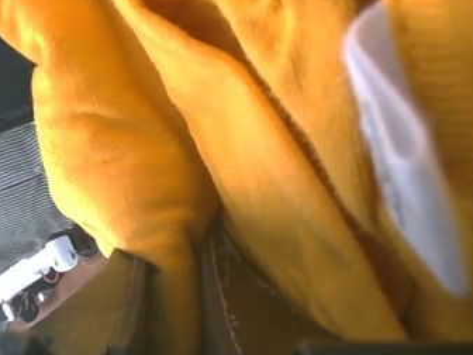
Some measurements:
the white neck label longest visible dimension	0.046 m
